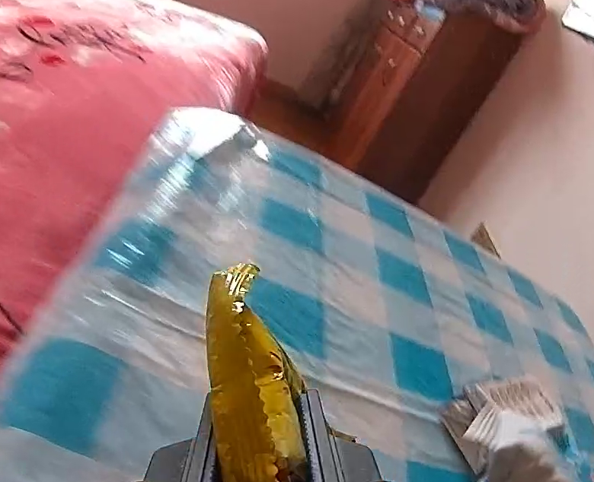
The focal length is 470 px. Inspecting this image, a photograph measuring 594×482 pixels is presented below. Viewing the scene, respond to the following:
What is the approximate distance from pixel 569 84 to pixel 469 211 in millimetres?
545

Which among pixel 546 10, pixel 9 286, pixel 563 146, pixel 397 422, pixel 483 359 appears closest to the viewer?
pixel 397 422

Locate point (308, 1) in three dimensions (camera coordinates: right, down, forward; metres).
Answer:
(0.087, -1.371, 2.423)

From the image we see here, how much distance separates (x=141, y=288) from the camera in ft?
0.825

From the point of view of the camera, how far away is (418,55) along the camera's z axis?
62.08 inches

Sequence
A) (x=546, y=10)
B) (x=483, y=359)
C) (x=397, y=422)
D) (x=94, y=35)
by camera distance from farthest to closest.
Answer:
(x=546, y=10) → (x=94, y=35) → (x=483, y=359) → (x=397, y=422)

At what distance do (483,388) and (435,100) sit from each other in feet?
5.046

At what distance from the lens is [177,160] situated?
14.60 inches

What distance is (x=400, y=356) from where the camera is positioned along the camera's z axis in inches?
12.73

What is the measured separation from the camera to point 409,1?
1927 mm

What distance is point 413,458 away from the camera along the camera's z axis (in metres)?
0.251

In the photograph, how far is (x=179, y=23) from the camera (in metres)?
1.265

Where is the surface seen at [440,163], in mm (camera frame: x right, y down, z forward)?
(570, -316, 1784)

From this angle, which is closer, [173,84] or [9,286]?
[9,286]

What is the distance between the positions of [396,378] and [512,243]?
1.055m

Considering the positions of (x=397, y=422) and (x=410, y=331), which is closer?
(x=397, y=422)

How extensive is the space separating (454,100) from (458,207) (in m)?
0.418

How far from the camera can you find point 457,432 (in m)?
0.278

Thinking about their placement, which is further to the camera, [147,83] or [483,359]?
[147,83]

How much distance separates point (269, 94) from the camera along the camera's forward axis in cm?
260.7

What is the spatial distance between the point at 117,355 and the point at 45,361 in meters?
0.037

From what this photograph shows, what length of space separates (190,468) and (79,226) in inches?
15.43

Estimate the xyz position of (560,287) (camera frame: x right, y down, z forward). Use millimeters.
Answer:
(622, 94, 970)
